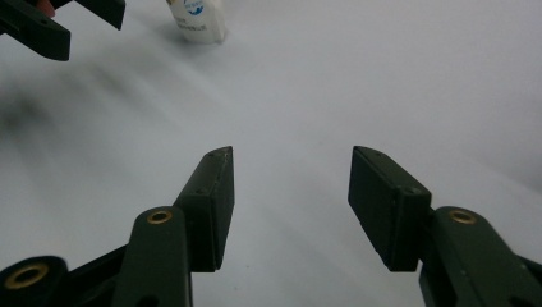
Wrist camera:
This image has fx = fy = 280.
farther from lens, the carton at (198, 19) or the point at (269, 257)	carton at (198, 19)
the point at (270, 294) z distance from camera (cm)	15.0
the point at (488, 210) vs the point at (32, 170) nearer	point at (488, 210)
